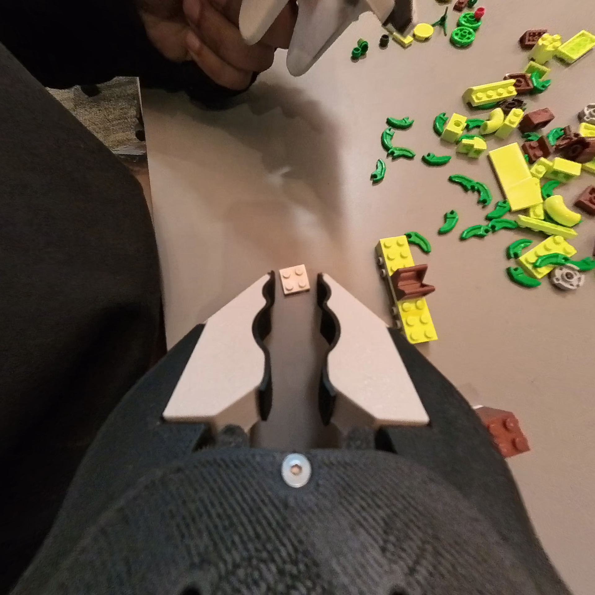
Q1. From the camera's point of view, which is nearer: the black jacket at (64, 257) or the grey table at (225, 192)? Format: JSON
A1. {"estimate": "black jacket"}

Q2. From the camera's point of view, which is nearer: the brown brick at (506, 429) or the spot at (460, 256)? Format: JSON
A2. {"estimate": "brown brick at (506, 429)"}

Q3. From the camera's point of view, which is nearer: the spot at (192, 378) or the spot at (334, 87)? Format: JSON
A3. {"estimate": "spot at (192, 378)"}

